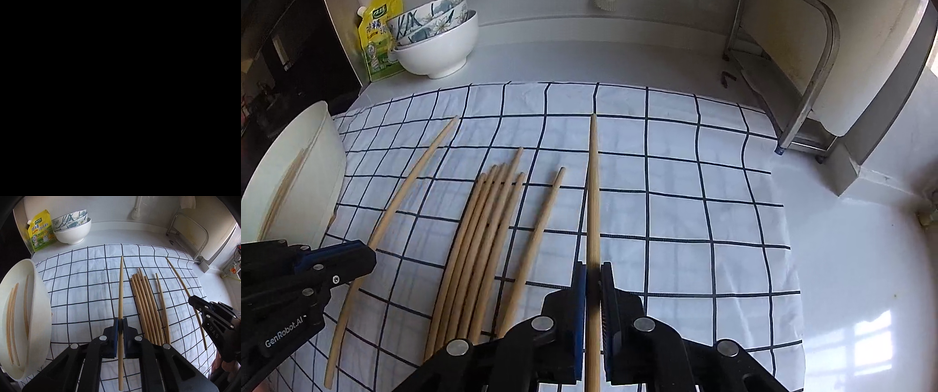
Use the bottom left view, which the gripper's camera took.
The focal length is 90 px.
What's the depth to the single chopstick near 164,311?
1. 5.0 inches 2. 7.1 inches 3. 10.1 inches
2.
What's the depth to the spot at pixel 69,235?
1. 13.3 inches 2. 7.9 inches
2.
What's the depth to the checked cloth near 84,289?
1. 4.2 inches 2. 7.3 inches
2.
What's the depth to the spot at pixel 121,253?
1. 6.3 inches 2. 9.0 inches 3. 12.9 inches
2.
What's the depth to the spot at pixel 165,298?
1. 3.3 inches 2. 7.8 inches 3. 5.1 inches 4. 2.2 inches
2.
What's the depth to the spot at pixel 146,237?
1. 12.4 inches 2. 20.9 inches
1.
